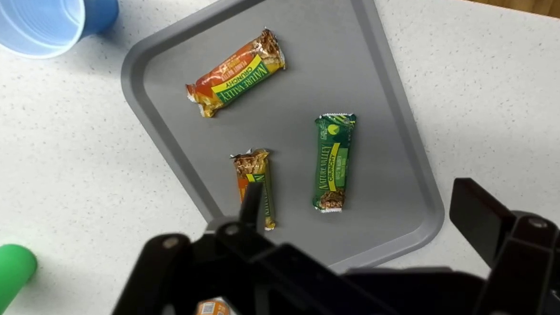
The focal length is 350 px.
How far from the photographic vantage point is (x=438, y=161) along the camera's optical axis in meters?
0.47

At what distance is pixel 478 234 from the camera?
13.4 cm

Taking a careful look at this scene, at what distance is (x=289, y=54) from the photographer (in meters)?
0.41

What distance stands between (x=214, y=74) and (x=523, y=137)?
41.2 cm

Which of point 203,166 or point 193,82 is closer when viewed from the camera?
point 193,82

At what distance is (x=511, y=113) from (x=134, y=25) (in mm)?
479

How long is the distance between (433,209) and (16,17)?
0.53m

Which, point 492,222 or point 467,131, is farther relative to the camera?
point 467,131

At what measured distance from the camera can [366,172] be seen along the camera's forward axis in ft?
1.55

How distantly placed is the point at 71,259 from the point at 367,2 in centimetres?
53.1

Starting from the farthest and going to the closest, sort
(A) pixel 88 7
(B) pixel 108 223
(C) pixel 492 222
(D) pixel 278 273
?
(B) pixel 108 223 > (A) pixel 88 7 > (C) pixel 492 222 > (D) pixel 278 273

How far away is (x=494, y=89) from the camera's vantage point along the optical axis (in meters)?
0.43

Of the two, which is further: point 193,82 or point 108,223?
point 108,223

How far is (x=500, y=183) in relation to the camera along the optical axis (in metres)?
0.48

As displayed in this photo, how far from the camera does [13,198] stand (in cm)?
48.1

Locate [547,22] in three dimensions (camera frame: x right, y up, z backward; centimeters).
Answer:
(32.0, 16.2, -40.3)

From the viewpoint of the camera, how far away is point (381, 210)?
0.49 metres

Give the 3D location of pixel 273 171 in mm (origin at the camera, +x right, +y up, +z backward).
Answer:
(-8, -19, -470)

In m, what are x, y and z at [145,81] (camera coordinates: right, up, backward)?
(-0.161, 0.091, -0.422)

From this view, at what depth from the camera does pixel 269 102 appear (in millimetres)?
435

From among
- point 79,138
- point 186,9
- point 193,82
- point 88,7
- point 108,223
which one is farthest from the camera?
point 108,223

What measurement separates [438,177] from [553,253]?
1.360 ft

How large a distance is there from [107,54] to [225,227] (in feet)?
1.24
